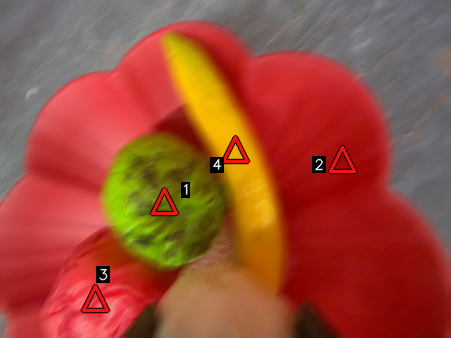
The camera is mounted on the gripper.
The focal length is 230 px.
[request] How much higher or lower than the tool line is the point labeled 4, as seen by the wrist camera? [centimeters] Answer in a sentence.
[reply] Aligning the fingers with the point labeled 4, as seen in the wrist camera, takes a vertical move of 5.1 centimetres up.
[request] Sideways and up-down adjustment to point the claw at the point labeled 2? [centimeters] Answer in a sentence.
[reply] Aligning the claw with the point labeled 2 in the gripper frame takes 6.2 centimetres right and 4.7 centimetres up.
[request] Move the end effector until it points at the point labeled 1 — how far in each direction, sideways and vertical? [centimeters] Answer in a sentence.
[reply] Aligning the claw with the point labeled 1 in the gripper frame takes 2.6 centimetres left and 3.6 centimetres up.
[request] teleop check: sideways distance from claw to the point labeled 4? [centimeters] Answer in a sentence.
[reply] Relative to the jaws, the side-to-side position of the point labeled 4 is 0.7 centimetres right.
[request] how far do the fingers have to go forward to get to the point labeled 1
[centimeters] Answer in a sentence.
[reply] The axial distance from the jaws to the point labeled 1 is 2.9 centimetres.
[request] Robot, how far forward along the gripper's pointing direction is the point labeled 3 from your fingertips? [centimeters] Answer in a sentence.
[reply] Along the tool axis, the point labeled 3 sits beyond the tool tip by 1.8 centimetres.
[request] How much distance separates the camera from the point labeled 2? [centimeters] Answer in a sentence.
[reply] The z-distance from the camera to the point labeled 2 is 11.6 centimetres.
